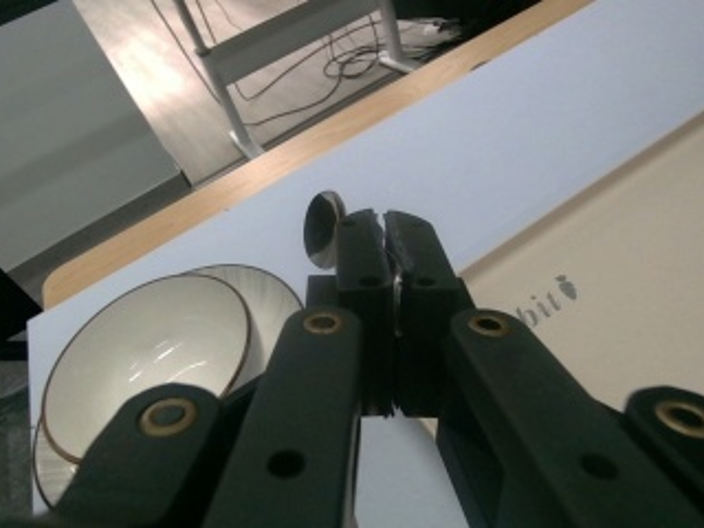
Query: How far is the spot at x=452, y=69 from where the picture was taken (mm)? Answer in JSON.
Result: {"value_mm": 589}
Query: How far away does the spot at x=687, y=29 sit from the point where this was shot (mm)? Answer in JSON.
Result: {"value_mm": 478}
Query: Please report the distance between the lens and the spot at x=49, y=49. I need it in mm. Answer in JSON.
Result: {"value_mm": 1388}
